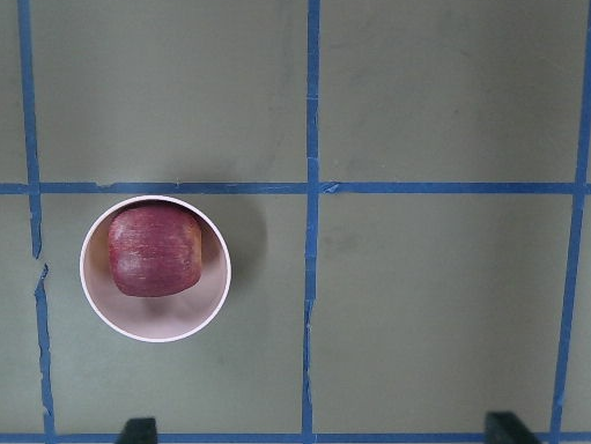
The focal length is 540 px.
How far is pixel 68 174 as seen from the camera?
1.501 ft

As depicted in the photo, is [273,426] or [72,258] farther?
[273,426]

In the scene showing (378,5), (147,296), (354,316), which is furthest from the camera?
(354,316)

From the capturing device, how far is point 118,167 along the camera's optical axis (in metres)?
0.459

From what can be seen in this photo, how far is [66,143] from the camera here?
0.454 meters

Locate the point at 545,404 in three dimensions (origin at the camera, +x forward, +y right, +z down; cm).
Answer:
(50.7, 23.4, 17.1)

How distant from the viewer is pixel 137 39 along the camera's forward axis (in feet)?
1.457

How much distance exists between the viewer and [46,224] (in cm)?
46.3

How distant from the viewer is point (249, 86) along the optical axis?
453 millimetres

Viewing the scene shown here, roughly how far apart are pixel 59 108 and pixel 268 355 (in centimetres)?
28.3

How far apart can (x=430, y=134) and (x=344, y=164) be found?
0.256 feet

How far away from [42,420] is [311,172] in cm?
34.0

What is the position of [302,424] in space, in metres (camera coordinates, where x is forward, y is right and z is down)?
(0.501, 0.006, 0.191)

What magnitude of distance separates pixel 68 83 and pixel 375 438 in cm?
42.1

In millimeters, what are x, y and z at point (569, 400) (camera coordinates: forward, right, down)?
(508, 257, 168)

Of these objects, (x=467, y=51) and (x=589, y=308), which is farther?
(x=589, y=308)

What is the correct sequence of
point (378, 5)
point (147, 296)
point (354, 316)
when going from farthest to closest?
point (354, 316), point (378, 5), point (147, 296)

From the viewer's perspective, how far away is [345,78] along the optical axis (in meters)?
0.456

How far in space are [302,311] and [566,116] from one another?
28.3 centimetres

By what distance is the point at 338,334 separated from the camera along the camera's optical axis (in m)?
0.489

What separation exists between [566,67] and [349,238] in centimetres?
23.1

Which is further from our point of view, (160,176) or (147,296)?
(160,176)

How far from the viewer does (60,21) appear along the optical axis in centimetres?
43.9
